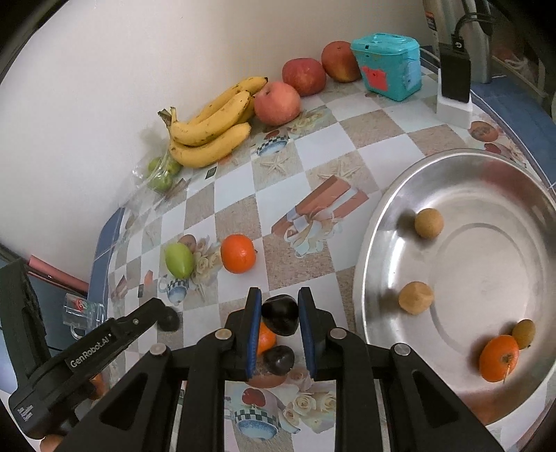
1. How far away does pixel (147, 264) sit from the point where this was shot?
Looks like 33.2 centimeters.
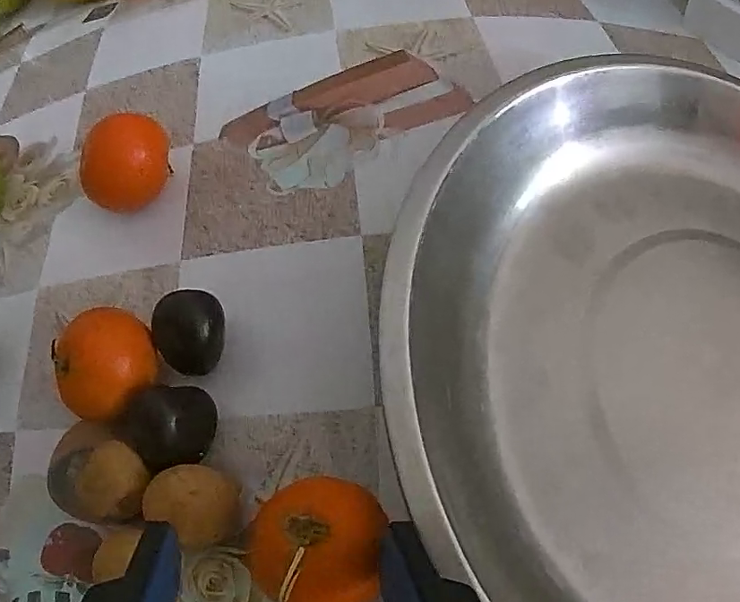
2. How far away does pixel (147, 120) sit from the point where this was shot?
Looks like 19.1 centimeters.
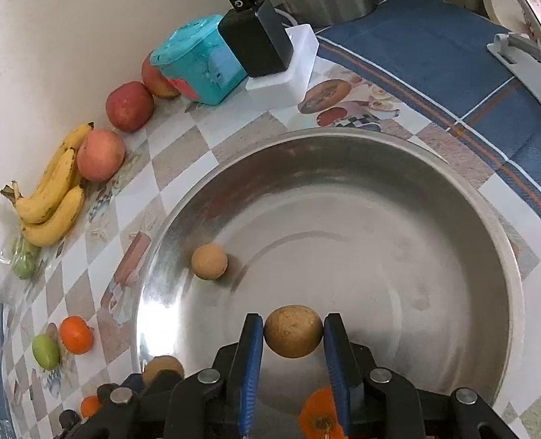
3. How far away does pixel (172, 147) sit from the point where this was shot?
Looks like 30.3 centimeters.
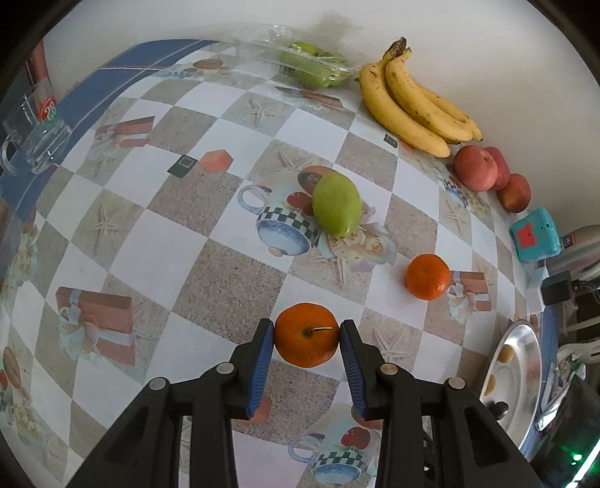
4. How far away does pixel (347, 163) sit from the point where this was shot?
Looks like 21.7 centimeters.
